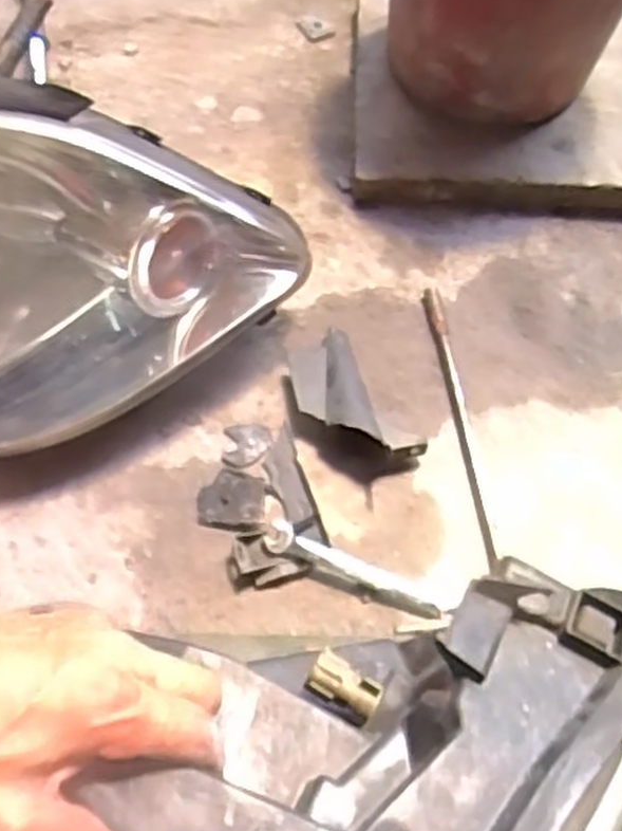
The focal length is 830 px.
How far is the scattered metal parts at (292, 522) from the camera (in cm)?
62.8
